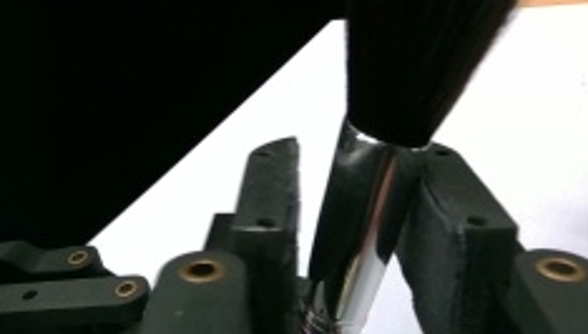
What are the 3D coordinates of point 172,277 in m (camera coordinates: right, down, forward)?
(-0.015, 0.014, 0.069)

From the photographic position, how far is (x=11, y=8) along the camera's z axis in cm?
111.2

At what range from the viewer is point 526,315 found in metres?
0.063

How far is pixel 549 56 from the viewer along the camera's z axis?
0.392m

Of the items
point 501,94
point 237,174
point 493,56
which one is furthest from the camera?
point 237,174

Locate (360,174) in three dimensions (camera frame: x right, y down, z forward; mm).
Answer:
(11, 1, 87)

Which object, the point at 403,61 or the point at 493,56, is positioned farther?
the point at 493,56

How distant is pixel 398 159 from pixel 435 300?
0.022 meters

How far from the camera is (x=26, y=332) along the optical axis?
124mm

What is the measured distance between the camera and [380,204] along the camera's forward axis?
0.089 m

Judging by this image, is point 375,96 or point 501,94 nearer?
point 375,96

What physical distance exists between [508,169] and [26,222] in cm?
113.5

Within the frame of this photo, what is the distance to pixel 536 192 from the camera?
30.4cm

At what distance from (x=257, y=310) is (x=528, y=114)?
32.8 cm

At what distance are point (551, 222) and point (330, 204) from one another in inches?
9.07

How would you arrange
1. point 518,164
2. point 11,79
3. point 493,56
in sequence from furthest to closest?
point 11,79 > point 493,56 > point 518,164

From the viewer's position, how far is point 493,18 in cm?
7.3

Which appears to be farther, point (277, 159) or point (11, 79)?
point (11, 79)

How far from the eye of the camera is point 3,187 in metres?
1.163

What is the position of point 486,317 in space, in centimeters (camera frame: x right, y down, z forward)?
(2.6, 2.0, 7.4)

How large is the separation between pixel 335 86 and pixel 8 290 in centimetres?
42.7

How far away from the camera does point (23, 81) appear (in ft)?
3.766

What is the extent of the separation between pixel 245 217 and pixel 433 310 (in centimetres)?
3.1
